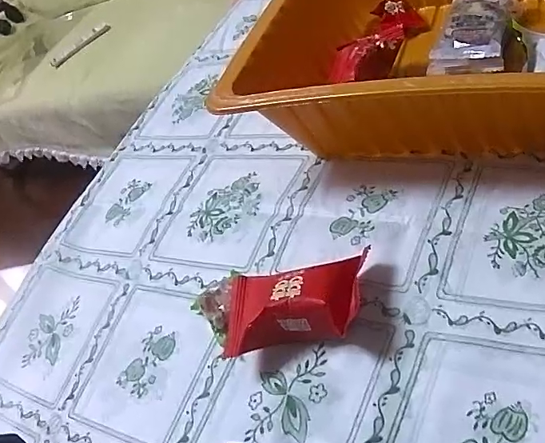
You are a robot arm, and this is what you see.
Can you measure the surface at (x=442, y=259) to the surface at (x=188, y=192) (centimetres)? 17.8 centimeters
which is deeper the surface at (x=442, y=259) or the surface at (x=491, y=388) the surface at (x=442, y=259)
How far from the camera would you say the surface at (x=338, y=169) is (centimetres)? 33.1 centimeters
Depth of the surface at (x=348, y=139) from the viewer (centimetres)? 31.6 centimeters
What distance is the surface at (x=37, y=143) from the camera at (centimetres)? 189.1 centimeters
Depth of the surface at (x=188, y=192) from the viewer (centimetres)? 37.6 centimeters
